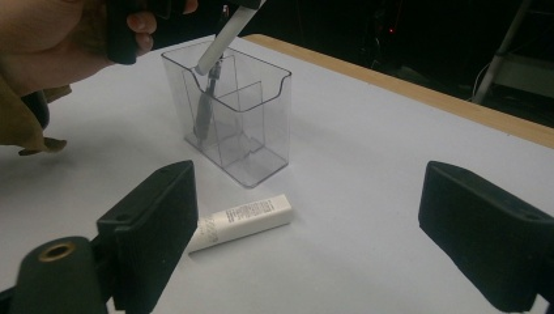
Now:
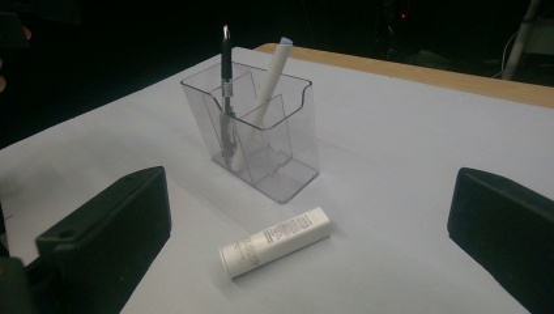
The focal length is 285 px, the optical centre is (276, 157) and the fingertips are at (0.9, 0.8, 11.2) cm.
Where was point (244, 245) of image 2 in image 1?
[205, 221]
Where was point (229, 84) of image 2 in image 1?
[217, 67]
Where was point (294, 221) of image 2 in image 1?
[257, 205]
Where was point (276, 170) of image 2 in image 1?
[246, 156]
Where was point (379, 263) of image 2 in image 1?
[332, 252]
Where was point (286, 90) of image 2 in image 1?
[266, 78]
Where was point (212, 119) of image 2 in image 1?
[189, 96]
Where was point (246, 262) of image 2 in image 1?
[205, 238]
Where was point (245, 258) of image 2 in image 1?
[204, 234]
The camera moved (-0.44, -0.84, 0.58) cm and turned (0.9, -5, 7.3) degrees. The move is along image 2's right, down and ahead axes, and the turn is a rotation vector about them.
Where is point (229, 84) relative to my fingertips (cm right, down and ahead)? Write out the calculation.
Match in image 1: (217, 67)
Lens distortion: small
Without the rotation = (217, 67) rotated by (-0.9, 5, -7.3) degrees = (232, 80)
Parallax in y = 80 - 84 = -4 px, too small to triangulate
Estimated depth ≈ 28.0 cm
Right of the camera ≈ -4.7 cm
Down from the camera ≈ -7.3 cm
Offset = (right, down, depth) - fingertips = (-4.7, -7.3, 28.0) - (0.9, 0.8, 11.2) = (-5.6, -8.1, 16.8) cm
Would closing now pinch that exact spot? no
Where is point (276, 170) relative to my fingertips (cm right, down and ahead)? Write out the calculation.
Match in image 1: (246, 156)
Lens distortion: small
Without the rotation = (246, 156) rotated by (-0.9, 5, -7.3) degrees = (271, 163)
Parallax in y = 163 - 170 = -7 px, too small to triangulate
Estimated depth ≈ 24.4 cm
Right of the camera = (x - centre x) * depth / focal length = (276 - 276) * 24.4 / 285 = 0.0 cm
Down from the camera = (y - centre y) * depth / focal length = (170 - 157) * 24.4 / 285 = 1.1 cm
Offset = (right, down, depth) - fingertips = (0.0, 1.1, 24.4) - (0.9, 0.8, 11.2) = (-0.9, 0.3, 13.2) cm
Would closing now pinch that exact spot? no
